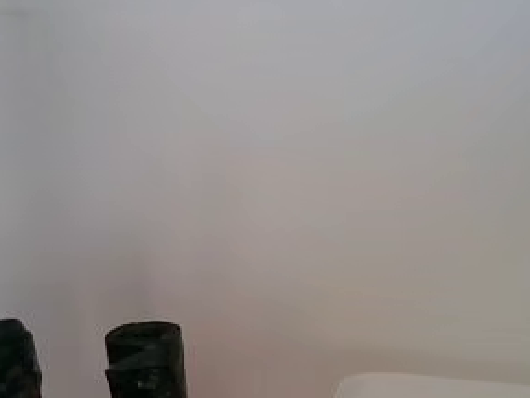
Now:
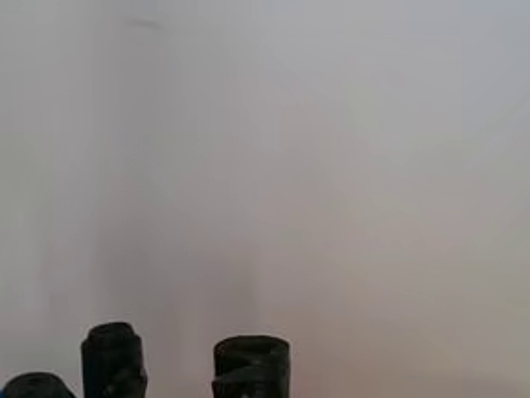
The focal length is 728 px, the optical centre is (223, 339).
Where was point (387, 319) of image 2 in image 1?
[281, 298]
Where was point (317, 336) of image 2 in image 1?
[206, 318]
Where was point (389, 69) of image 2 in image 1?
[262, 51]
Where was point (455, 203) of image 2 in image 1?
[336, 180]
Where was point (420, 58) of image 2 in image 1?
[291, 38]
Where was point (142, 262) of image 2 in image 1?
[33, 259]
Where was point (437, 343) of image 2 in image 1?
[330, 318]
